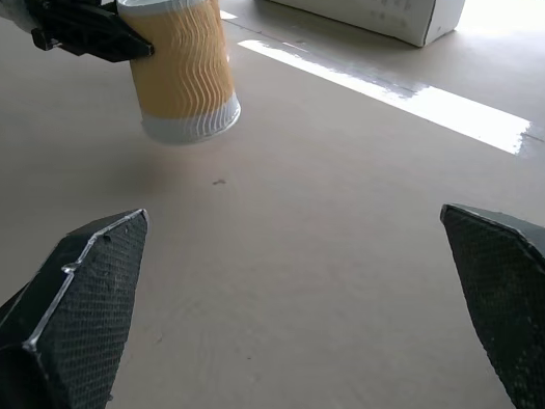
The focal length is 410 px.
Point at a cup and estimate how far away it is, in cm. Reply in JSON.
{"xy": [184, 84], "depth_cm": 27.2}
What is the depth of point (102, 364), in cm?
7.3
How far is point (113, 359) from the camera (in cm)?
7.9
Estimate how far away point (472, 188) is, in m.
0.27
